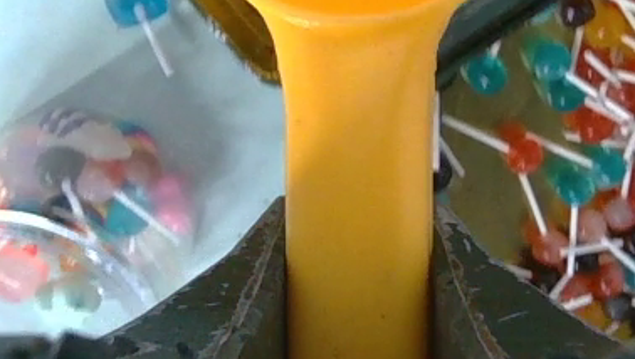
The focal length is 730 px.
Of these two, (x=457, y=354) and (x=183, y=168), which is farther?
(x=183, y=168)

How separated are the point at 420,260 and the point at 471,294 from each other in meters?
0.02

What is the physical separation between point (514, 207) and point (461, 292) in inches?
8.16

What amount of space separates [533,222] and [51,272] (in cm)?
18.7

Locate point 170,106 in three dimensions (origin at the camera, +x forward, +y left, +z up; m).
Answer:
(0.275, 0.055, 0.028)

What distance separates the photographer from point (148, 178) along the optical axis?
0.863 feet

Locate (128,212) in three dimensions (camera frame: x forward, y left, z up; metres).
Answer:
(0.259, 0.066, -0.011)

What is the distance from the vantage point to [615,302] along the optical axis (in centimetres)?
29.8

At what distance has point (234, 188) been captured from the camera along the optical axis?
28.9cm

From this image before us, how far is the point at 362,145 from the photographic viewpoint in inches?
4.16

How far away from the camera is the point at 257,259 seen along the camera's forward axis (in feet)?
0.36

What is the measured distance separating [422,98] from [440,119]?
0.17 meters

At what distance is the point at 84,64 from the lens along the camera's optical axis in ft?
0.88

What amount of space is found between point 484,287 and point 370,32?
3.9cm

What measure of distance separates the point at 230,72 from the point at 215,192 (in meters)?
0.05

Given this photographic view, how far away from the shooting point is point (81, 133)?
257 mm

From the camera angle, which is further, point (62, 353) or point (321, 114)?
point (321, 114)

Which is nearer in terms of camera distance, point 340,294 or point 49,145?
point 340,294

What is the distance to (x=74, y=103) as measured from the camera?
272 mm

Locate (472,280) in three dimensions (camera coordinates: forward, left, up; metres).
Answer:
(0.097, -0.021, -0.014)

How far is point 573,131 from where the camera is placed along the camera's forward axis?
0.903ft

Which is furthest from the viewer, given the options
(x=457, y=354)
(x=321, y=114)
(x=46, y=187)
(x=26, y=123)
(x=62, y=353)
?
(x=26, y=123)

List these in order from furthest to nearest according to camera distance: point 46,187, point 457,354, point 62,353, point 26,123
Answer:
point 26,123, point 46,187, point 457,354, point 62,353
